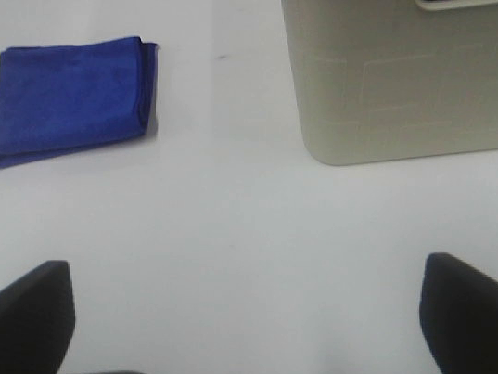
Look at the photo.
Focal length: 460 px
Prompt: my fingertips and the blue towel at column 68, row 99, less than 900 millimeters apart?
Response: yes

